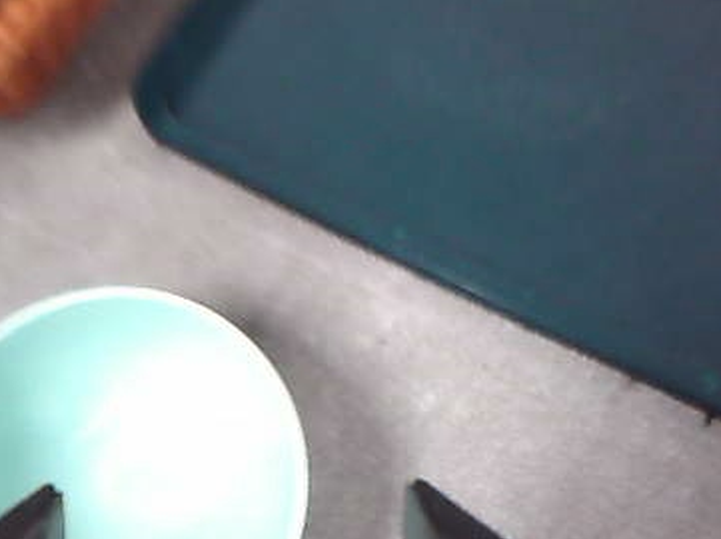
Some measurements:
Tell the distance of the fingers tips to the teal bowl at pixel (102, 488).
7.6 inches

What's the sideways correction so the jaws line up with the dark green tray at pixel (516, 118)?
right 4.1 inches

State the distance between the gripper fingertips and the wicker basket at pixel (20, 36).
9.6 inches

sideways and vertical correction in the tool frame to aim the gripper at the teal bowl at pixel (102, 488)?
left 1.8 inches; down 4.0 inches

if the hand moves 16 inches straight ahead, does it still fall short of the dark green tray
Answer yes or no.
no

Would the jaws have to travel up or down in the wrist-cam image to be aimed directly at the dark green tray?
up

